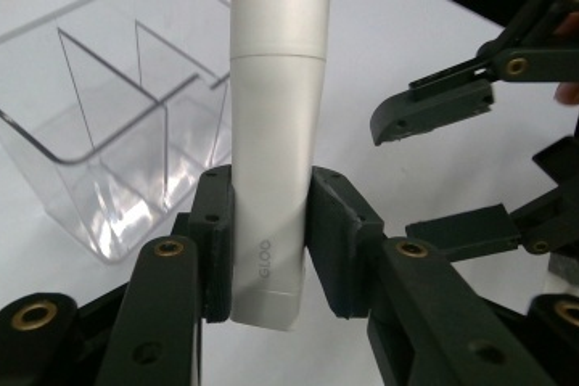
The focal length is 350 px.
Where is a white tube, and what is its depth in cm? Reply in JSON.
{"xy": [271, 161], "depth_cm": 9.0}
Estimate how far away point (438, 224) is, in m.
0.16
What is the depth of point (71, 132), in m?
0.23
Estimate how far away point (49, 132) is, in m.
0.23
